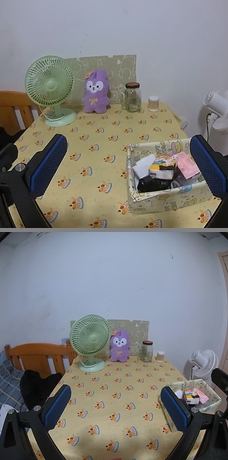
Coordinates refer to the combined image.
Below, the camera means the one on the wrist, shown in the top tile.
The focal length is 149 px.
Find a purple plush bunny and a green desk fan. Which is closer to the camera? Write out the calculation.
Purple plush bunny: pixel (96, 96), depth ≈ 74.2 cm
Green desk fan: pixel (51, 91), depth ≈ 54.0 cm
Depths: 54.0 < 74.2
Closer to the camera: green desk fan
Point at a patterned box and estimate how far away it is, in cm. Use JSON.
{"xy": [168, 200], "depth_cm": 22.7}
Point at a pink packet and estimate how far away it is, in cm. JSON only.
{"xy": [188, 166], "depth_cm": 29.6}
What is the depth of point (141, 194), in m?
0.216
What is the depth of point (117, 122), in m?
0.668
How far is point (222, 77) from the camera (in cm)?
86.6
